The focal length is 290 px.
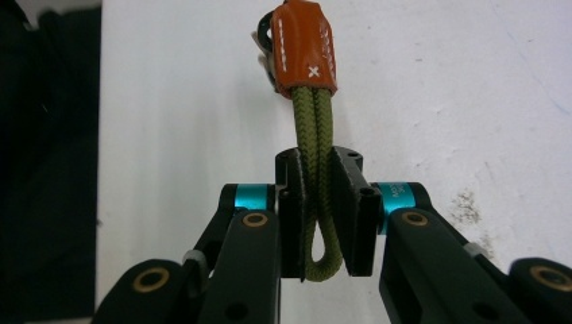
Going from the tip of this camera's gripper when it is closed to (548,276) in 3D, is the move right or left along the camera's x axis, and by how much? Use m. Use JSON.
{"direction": "right", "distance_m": 0.040}

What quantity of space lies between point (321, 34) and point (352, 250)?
6.4 cm

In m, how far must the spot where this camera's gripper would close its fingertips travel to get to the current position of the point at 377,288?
0.09

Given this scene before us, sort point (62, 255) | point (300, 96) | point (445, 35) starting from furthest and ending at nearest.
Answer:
point (62, 255) → point (445, 35) → point (300, 96)

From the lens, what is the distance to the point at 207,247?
0.230ft

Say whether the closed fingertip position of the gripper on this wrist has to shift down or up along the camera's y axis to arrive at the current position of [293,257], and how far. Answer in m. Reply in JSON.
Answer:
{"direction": "down", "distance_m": 0.019}

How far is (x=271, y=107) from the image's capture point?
0.642 ft

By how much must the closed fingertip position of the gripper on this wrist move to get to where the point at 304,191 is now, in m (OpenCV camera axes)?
(-0.004, 0.001, -0.035)

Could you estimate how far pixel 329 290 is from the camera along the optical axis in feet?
0.51

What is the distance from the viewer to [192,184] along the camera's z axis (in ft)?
0.58

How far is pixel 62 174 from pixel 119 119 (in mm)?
186

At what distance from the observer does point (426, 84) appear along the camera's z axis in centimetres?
20.2

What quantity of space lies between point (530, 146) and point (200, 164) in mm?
209

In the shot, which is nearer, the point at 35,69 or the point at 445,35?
the point at 445,35

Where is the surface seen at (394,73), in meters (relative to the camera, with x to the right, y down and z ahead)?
(0.076, -0.062, 0.205)

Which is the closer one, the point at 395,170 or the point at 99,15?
the point at 395,170

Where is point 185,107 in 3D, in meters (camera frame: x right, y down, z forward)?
(-0.067, -0.036, 0.196)

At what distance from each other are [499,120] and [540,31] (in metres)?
0.09

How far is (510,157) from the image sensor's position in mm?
182

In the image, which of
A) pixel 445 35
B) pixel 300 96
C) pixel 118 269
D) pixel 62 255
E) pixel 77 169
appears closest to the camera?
pixel 300 96

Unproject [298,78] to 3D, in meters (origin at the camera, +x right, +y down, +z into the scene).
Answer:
(0.004, -0.023, 0.083)

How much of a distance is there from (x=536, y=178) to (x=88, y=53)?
496 millimetres

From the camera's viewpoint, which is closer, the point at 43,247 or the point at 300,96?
the point at 300,96

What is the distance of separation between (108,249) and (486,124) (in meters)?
0.24

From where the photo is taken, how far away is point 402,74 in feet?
0.67

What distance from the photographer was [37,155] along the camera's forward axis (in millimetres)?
316

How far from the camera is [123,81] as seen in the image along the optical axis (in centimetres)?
20.3
